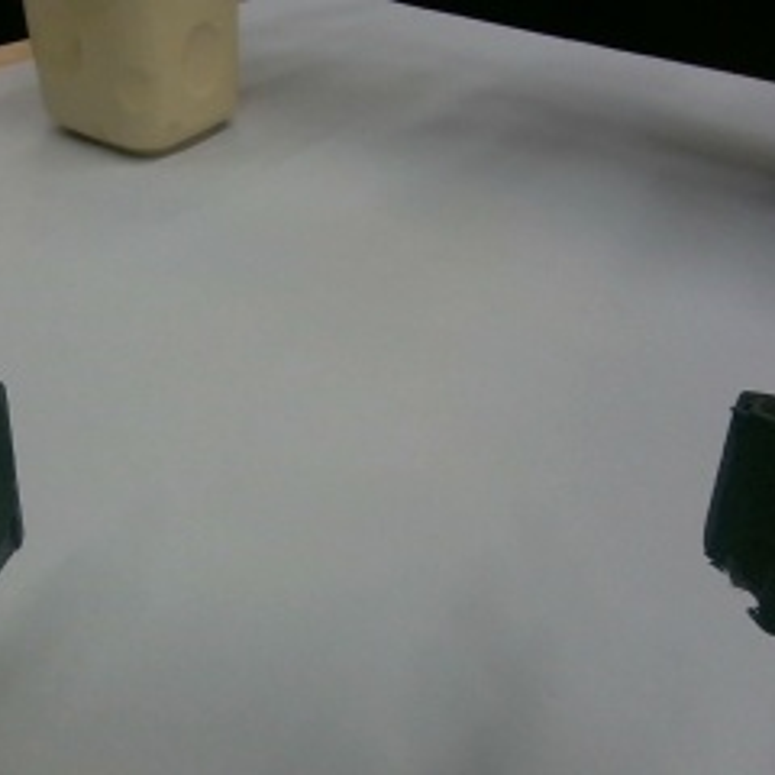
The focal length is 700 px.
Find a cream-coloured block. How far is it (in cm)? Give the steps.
Position in the image: (137, 56)
Edge pixels: (40, 77), (234, 77)
Apparent size = 234 - 40 = 194 px
Physical size: about 9.5 cm
Distance from the camera = focal length * physical size / apparent size = 700 * 9.5 / 194 = 34.3 cm
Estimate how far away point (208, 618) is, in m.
0.163
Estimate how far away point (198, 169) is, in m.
0.343
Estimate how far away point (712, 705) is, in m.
0.154
